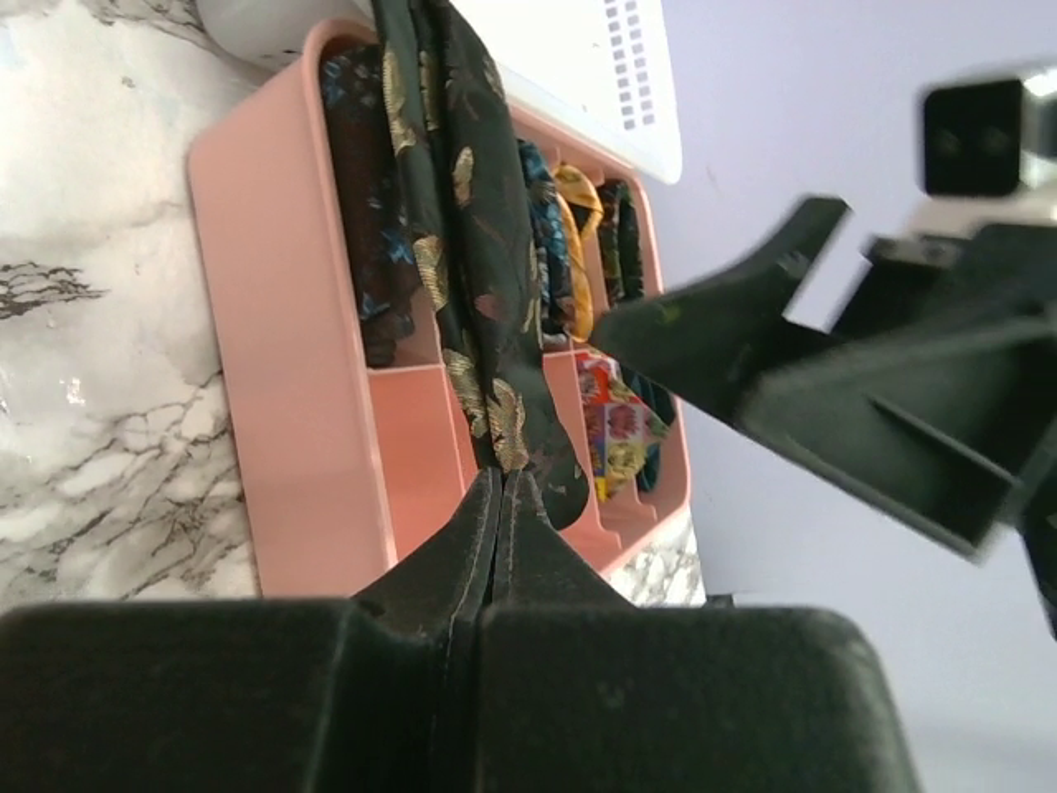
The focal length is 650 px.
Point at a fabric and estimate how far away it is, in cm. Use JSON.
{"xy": [453, 139], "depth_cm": 17.1}
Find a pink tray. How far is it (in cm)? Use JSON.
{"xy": [354, 453], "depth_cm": 20.7}
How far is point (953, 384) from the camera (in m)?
0.17
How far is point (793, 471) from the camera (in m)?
0.72
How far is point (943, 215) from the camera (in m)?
0.24
